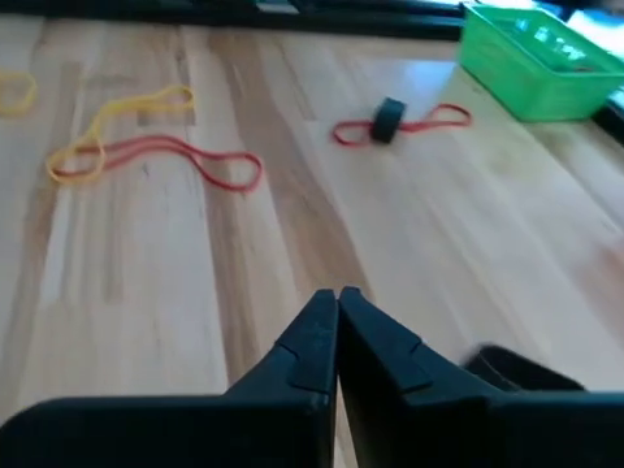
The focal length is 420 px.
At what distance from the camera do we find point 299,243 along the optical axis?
0.857 ft

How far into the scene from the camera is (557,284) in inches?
10.92

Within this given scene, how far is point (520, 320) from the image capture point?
251 mm

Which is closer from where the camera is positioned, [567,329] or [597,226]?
[567,329]

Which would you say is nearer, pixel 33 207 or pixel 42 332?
pixel 42 332

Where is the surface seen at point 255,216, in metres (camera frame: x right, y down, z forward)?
(-0.036, -0.011, 0.270)

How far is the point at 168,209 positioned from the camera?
260mm

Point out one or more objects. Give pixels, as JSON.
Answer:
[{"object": "black band", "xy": [388, 122]}]

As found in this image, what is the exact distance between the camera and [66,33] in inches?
15.21

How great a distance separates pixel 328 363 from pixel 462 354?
18.6cm

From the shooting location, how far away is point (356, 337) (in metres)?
0.078

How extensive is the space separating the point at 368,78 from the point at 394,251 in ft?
0.751

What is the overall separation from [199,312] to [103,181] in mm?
118

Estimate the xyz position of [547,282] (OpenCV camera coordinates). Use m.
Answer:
(0.153, 0.032, 0.276)

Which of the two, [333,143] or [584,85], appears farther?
[584,85]

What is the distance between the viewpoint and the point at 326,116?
0.364m

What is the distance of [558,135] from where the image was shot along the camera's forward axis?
413mm

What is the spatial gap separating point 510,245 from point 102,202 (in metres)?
0.270
